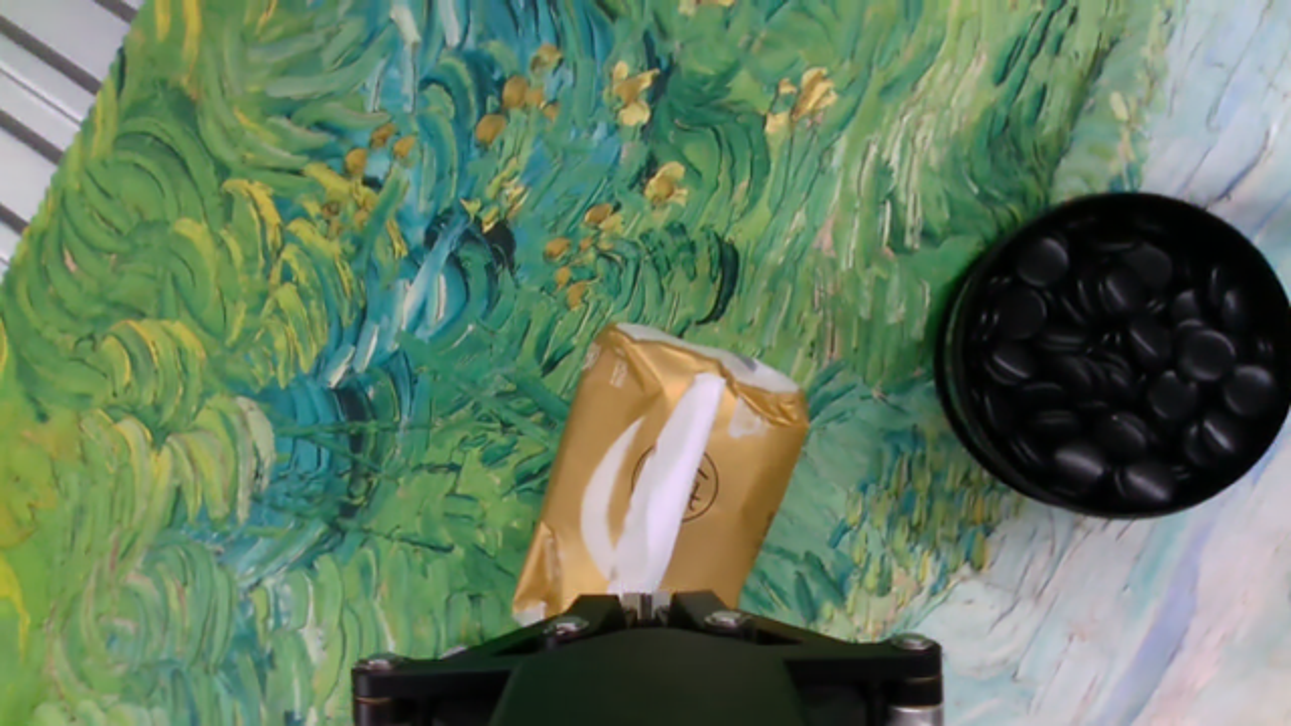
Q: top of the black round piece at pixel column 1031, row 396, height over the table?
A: It reaches 4.5 cm.
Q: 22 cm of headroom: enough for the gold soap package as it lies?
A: yes
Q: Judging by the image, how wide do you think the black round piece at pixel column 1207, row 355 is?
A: Maybe 2.1 cm.
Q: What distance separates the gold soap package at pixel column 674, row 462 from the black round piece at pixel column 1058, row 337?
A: Estimated: 16.4 cm.
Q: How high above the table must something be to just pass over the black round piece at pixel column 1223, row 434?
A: It reaches 4.5 cm.
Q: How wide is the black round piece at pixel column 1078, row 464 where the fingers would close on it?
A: The black round piece at pixel column 1078, row 464: about 1.9 cm.
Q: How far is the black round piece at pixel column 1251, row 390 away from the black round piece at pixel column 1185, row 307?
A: That's roughly 4.1 cm.
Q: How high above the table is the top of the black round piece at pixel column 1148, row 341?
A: Its top is 4.4 cm up.
